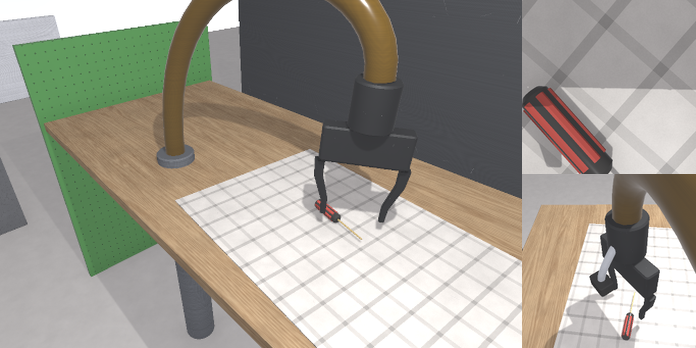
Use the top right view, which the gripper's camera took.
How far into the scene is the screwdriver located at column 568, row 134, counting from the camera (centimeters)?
13.9cm.

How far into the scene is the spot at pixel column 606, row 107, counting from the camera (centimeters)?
15.4cm.

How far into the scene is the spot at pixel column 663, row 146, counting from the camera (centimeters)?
15.2cm.

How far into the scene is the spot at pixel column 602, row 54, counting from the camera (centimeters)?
15.3cm.

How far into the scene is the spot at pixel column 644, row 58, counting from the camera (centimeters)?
15.0cm.

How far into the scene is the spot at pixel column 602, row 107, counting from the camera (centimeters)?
15.4cm.

